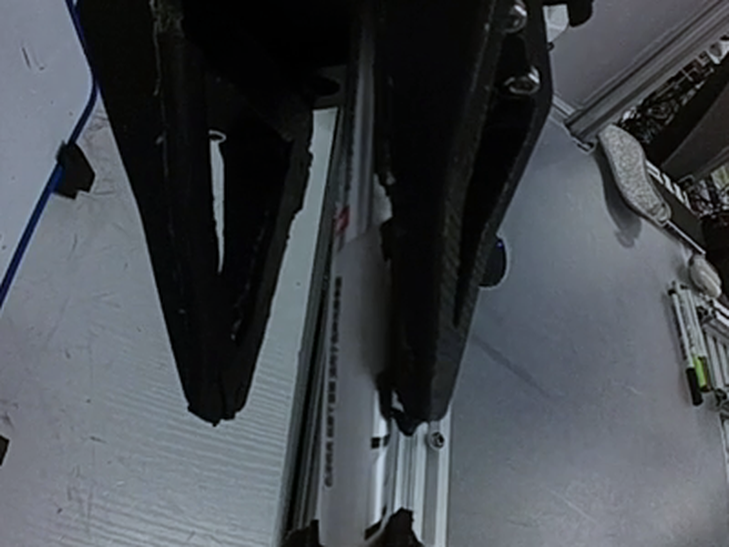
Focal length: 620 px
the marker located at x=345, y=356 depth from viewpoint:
0.089 meters
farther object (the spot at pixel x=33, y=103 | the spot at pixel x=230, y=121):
The spot at pixel x=33, y=103
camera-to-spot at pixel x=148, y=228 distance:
0.095 meters
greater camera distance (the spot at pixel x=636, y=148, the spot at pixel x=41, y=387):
The spot at pixel x=636, y=148
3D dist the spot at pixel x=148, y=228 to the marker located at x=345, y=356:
0.037 meters
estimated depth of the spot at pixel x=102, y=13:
0.093 meters
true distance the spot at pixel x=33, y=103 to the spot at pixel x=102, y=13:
0.219 meters
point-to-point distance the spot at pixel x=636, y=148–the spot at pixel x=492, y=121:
0.767 meters
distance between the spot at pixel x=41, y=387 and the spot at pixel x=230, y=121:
0.219 meters
